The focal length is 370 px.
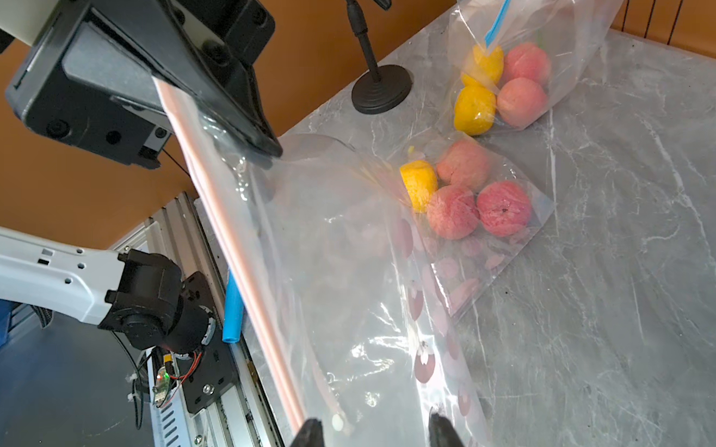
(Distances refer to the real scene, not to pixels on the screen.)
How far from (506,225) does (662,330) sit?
0.169m

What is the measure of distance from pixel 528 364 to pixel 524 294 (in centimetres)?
7.1

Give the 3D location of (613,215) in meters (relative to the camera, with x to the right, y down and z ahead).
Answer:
(0.294, -0.008, 0.406)

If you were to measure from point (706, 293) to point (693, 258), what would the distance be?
0.120 feet

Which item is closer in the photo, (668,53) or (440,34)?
(668,53)

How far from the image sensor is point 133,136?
0.180 metres

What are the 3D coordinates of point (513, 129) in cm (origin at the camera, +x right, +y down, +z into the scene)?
(22.9, -12.8, 52.9)

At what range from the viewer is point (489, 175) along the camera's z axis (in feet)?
1.476

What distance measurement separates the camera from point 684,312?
330 mm

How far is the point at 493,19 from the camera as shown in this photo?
1.256 ft

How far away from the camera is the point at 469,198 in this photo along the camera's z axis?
428 mm

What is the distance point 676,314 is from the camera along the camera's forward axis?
332 mm

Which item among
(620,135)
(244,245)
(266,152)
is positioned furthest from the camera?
(620,135)

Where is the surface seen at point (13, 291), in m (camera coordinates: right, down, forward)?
(-0.329, 0.061, 0.367)

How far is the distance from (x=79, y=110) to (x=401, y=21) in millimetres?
737

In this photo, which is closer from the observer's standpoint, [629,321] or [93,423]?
[629,321]

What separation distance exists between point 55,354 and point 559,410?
2.404 feet

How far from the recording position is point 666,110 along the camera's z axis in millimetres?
453

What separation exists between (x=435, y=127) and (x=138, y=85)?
1.577 ft

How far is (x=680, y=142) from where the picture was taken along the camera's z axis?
1.386 ft

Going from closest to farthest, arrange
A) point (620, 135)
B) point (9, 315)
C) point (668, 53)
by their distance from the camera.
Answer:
point (620, 135), point (668, 53), point (9, 315)

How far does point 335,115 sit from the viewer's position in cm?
70.2

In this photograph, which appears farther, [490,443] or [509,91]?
[509,91]
